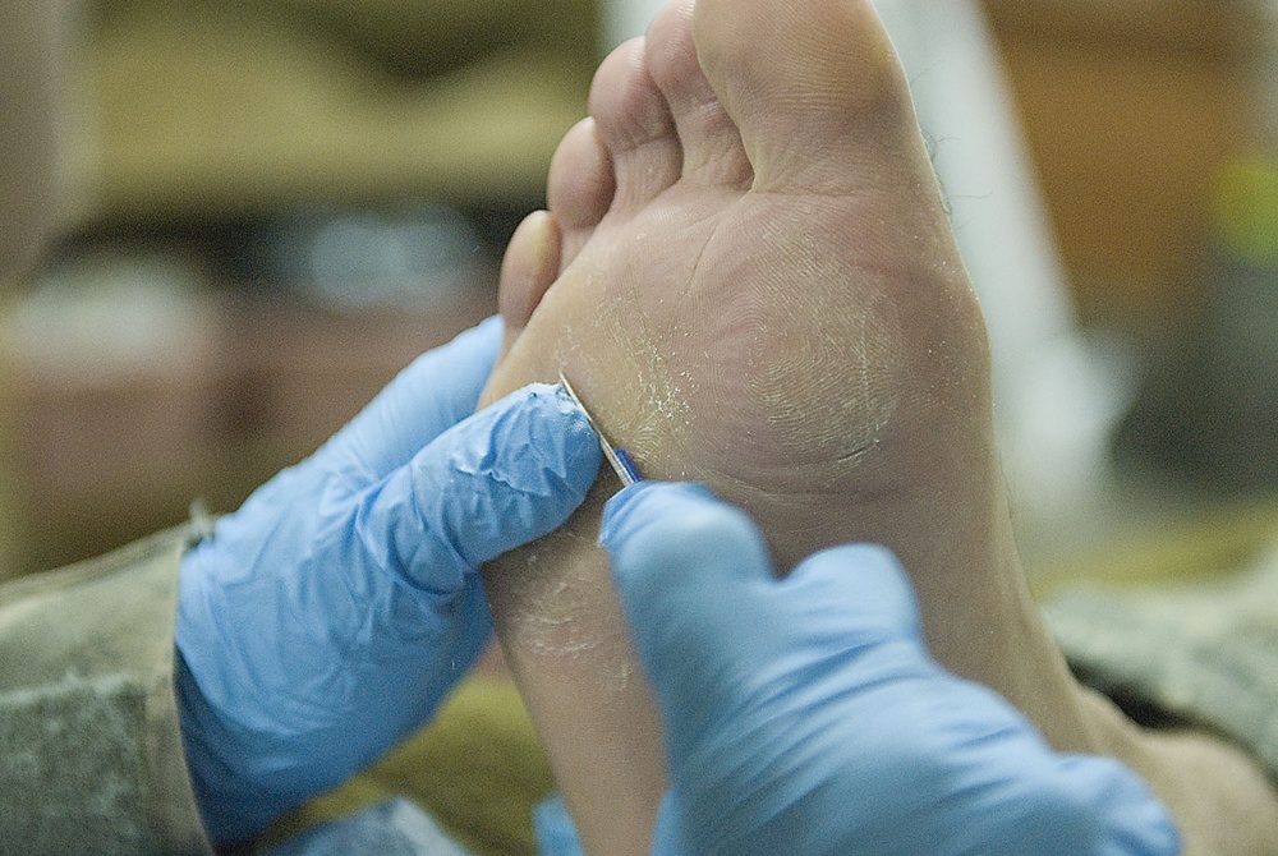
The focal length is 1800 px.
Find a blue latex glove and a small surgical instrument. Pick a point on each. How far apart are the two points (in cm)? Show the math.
Blue latex glove: at (362, 581), depth ≈ 36.2 cm
Small surgical instrument: at (607, 447), depth ≈ 34.9 cm
Offset in the image plane ≈ 5.6 cm
Depth offset = 36.2 - 34.9 = 1.3 cm
Total distance = √(offset in the image plane² + depth offset²) = √(5.6² + 1.3²) = 5.7 cm
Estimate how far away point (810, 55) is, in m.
0.326
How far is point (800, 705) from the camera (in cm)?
28.5
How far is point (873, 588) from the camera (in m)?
0.296
